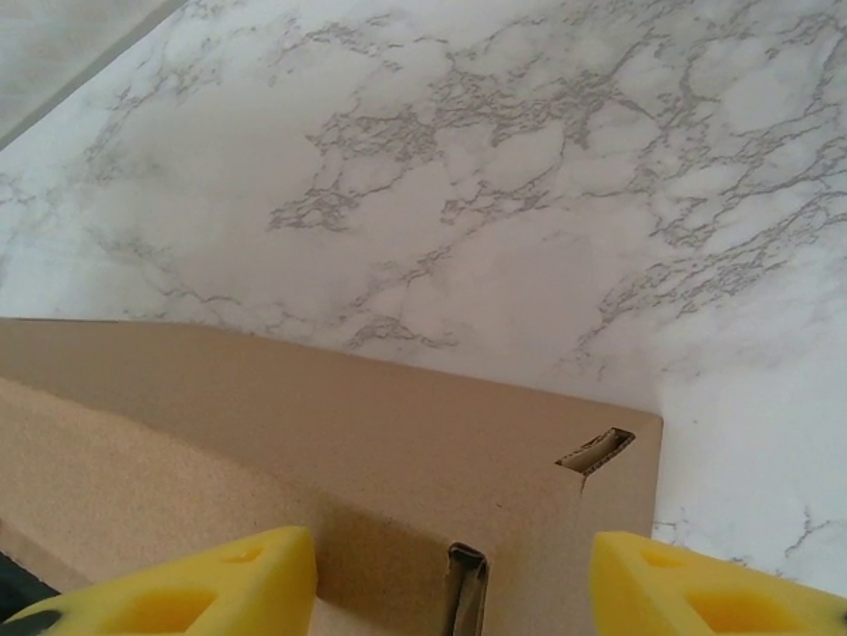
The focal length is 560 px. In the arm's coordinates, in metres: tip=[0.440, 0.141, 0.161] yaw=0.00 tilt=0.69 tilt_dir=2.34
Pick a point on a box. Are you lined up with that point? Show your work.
Box: pixel (282, 422)
Where the gripper would land if lowered straight down: (453, 556)
Offset right in the image ≈ -0.058 m
Offset up in the image ≈ 0.018 m
Image right, in the arm's axes = (cos(yaw), sin(yaw)) = (cos(0.00), sin(0.00)) = (1.000, 0.000)
Image up, in the arm's axes = (-sin(yaw), cos(yaw)) = (0.000, 1.000)
Move = offset right × image right + offset up × image up = -0.058 × (1.000, 0.000) + 0.018 × (0.000, 1.000) = (-0.058, 0.018) m
Goal = tip + move = (0.440, 0.141) + (-0.058, 0.018) = (0.382, 0.159) m
Distance to move = √((-0.058)² + 0.018²) = 0.061 m
Lined up (within 0.02 m)? 0.061 ≥ 0.02, so no
